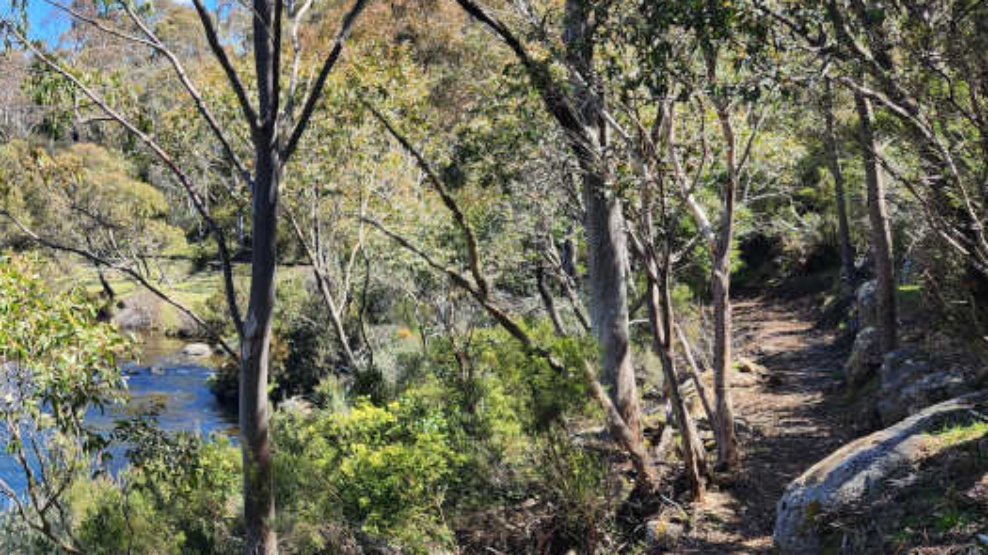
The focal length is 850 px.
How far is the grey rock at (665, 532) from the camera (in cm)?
789.5
